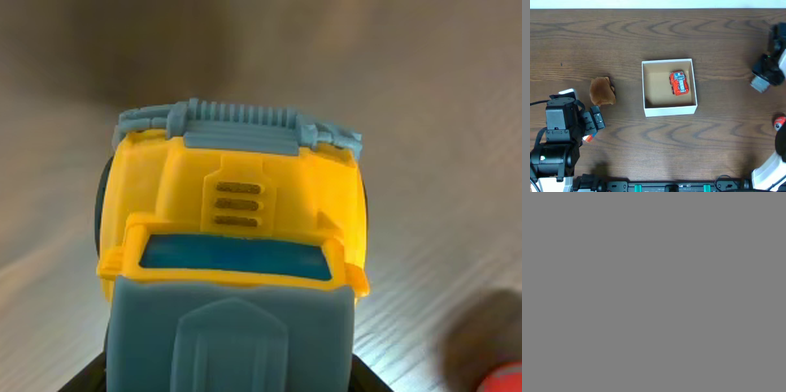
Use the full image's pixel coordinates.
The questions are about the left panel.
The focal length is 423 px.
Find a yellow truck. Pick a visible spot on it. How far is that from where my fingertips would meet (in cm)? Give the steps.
Where the fingertips would meet: pixel (224, 388), depth ≈ 9.5 cm
Yellow truck: pixel (230, 262), depth ≈ 7.2 cm
Ahead = object depth − fingertip depth = 7.2 − 9.5 = -2.3 cm
Right of the fingertips ≈ 0.1 cm
Down from the fingertips ≈ -3.0 cm
Straight-line distance = √(ahead² + right² + down²) = √((-2.3)² + 0.1² + (-3.0)²) = 3.8 cm
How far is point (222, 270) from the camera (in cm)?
7.0
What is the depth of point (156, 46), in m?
0.167
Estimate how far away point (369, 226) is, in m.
0.191
